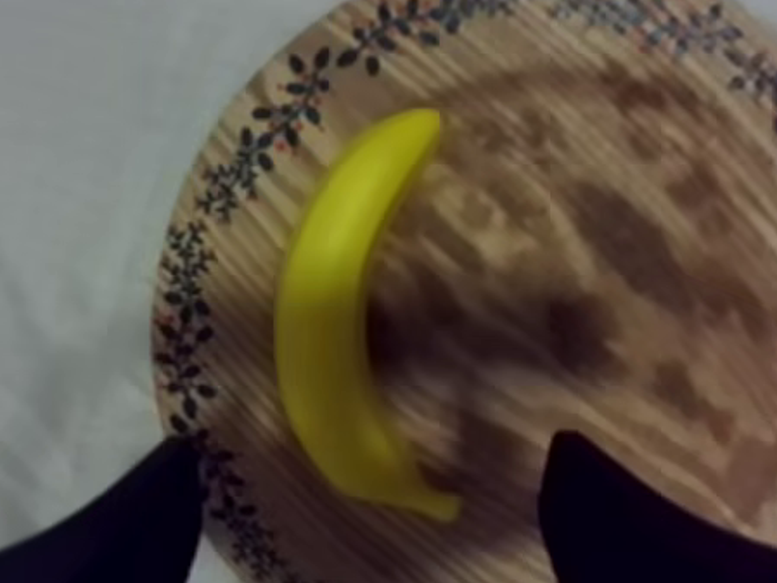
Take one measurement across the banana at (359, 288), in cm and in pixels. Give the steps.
Real span ≈ 15.0 cm
Edge pixels: (352, 144), (371, 501)
Span in the image = √((371 - 352)² + (501 - 144)²) = 358 px
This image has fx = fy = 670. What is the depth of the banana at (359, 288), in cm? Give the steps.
Distance from the camera = focal length × real span / span in the image = 670 × 15.0 / 358 = 28.1 cm
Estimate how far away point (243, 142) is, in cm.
28.9
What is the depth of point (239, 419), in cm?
29.3
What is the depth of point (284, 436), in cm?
28.9
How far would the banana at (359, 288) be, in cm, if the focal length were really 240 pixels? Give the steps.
Distance from the camera = focal length × real span / span in the image = 240 × 15.0 / 358 = 10.1 cm
